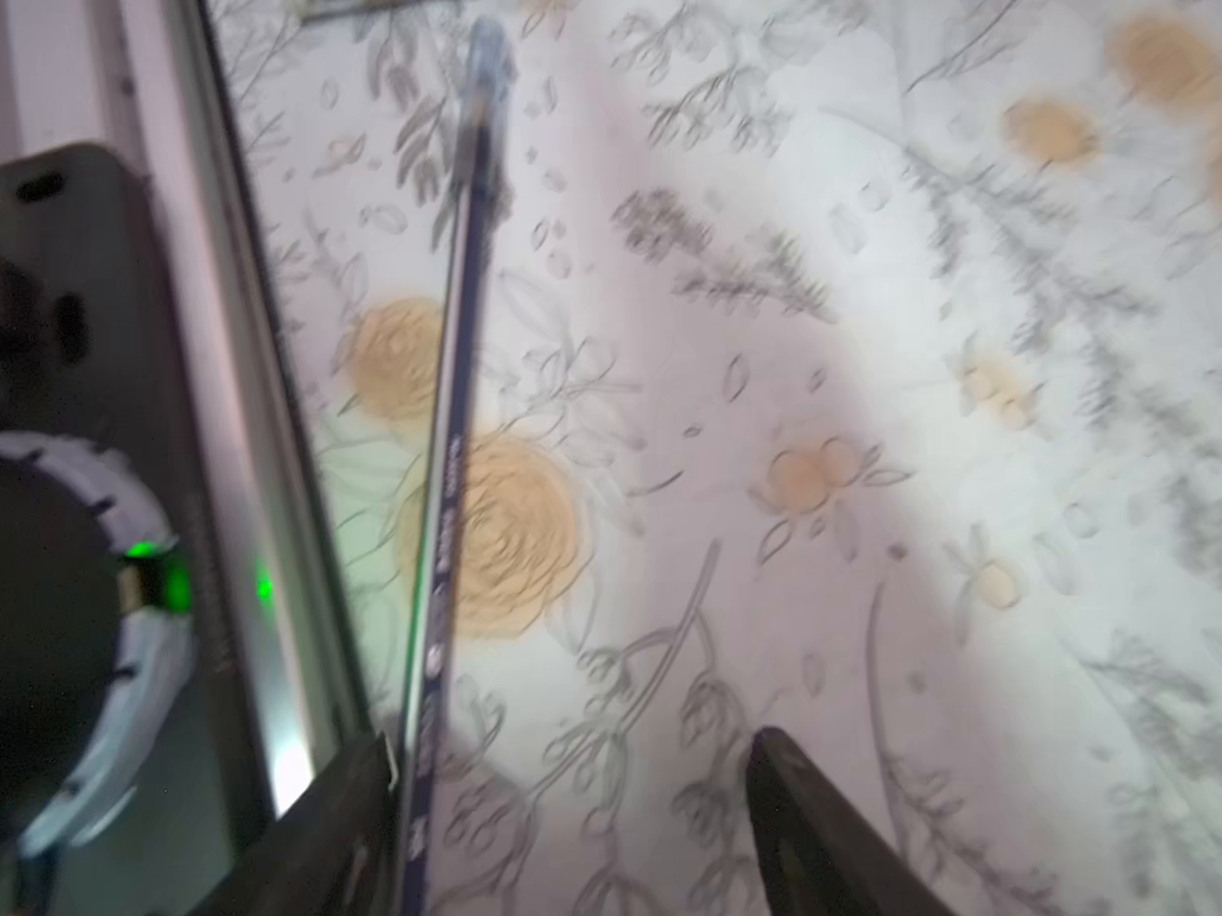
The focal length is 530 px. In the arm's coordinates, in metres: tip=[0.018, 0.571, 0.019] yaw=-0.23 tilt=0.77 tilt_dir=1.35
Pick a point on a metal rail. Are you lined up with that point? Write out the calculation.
Metal rail: pixel (256, 460)
Where the gripper would land if lowered vertically: (566, 764)
Error right in the picture ≈ -0.066 m
Error up in the picture ≈ 0.054 m
Picture right, in the arm's axes = (cos(yaw), sin(yaw)) = (cos(-0.23), sin(-0.23)) = (0.974, -0.228)
Picture up, in the arm's axes = (-sin(yaw), cos(yaw)) = (0.228, 0.974)
Move = error right × picture right + error up × picture up = -0.066 × (0.974, -0.228) + 0.054 × (0.228, 0.974) = (-0.052, 0.068) m
Goal = tip + move = (0.018, 0.571) + (-0.052, 0.068) = (-0.034, 0.639) m
Length of the move = √((-0.052)² + 0.068²) = 0.086 m
Lined up (within 0.02 m)? 0.086 ≥ 0.02, so no
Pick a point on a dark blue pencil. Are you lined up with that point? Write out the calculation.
Dark blue pencil: pixel (449, 460)
Where the gripper would land if lowered vertically: (566, 764)
Error right in the picture ≈ -0.025 m
Error up in the picture ≈ 0.054 m
Picture right, in the arm's axes = (cos(yaw), sin(yaw)) = (cos(-0.23), sin(-0.23)) = (0.974, -0.228)
Picture up, in the arm's axes = (-sin(yaw), cos(yaw)) = (0.228, 0.974)
Move = error right × picture right + error up × picture up = -0.025 × (0.974, -0.228) + 0.054 × (0.228, 0.974) = (-0.012, 0.058) m
Goal = tip + move = (0.018, 0.571) + (-0.012, 0.058) = (0.006, 0.629) m
Length of the move = √((-0.012)² + 0.058²) = 0.059 m
Lined up (within 0.02 m)? 0.059 ≥ 0.02, so no
